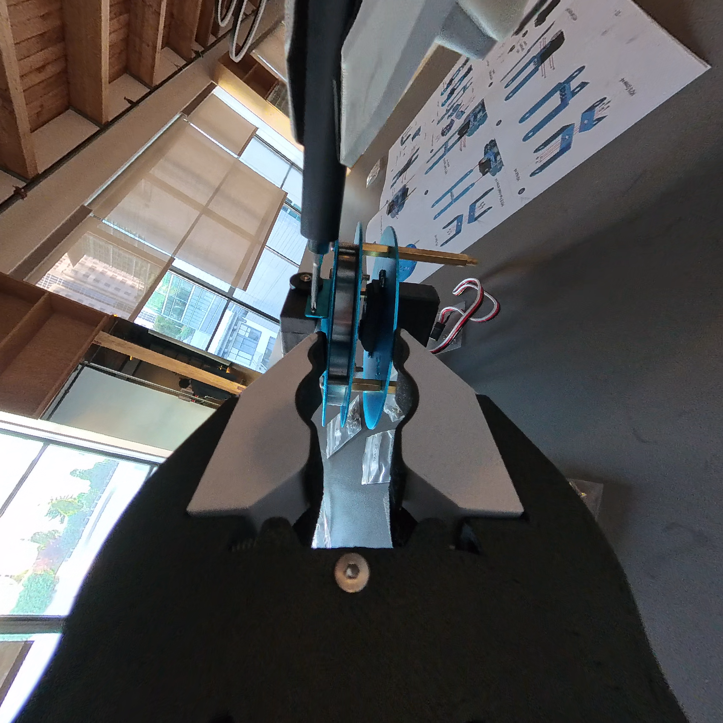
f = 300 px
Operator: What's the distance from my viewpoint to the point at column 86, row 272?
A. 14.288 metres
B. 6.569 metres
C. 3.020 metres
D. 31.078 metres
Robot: C
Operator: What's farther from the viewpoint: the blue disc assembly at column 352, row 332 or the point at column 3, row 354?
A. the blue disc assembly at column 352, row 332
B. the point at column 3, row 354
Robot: B
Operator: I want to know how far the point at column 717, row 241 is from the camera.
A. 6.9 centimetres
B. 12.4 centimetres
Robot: B
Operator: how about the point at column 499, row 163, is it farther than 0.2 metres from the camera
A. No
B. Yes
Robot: B
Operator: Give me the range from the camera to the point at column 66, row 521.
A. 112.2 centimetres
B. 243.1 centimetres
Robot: B
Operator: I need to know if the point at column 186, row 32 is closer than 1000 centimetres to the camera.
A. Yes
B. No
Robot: A
